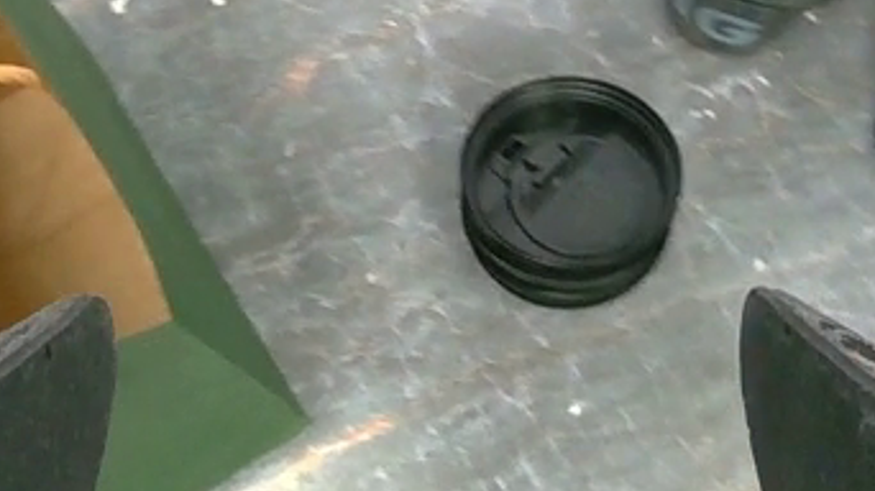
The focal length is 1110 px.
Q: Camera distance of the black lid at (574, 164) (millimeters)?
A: 474 mm
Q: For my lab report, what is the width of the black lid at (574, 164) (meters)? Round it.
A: 0.09 m
